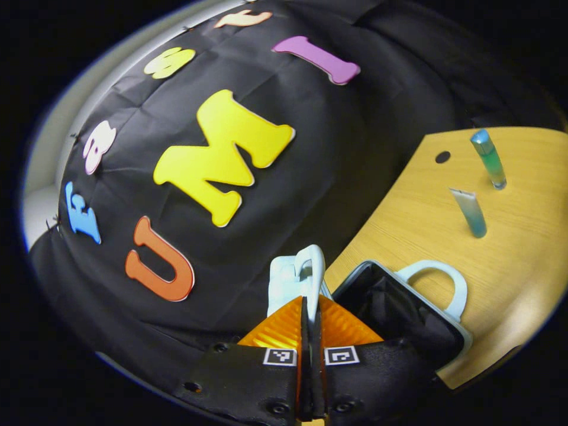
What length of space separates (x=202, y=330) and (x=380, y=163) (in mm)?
902

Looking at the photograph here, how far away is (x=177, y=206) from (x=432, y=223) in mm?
637

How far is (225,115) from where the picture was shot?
1.378 ft

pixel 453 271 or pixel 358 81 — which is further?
pixel 358 81

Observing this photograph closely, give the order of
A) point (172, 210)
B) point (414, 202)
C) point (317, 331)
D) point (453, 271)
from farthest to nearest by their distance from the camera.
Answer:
point (172, 210) → point (414, 202) → point (453, 271) → point (317, 331)

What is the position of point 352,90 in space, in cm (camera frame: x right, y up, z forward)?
(18.0, 40.7, 40.8)

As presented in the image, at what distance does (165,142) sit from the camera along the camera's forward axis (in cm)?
43.2

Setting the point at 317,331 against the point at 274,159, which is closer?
the point at 317,331

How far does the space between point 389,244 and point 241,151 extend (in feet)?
1.47

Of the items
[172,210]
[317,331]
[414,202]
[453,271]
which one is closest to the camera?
[317,331]

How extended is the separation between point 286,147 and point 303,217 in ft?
0.67

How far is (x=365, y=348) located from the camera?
5.6 cm

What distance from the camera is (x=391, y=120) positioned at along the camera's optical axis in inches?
16.92

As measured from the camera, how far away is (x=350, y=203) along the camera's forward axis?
0.47 m

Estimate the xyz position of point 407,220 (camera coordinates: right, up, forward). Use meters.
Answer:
(0.294, -0.021, 0.377)

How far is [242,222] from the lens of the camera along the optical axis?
47.3 cm

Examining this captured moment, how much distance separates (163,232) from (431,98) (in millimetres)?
1052

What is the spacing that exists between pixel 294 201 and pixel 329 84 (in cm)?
39.6

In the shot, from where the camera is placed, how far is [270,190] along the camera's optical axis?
0.46 meters

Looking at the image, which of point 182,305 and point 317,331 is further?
point 182,305

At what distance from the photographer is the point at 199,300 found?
0.52 m

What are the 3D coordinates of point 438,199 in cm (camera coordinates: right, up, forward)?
(34.9, 3.7, 32.0)

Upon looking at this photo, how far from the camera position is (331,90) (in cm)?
40.7
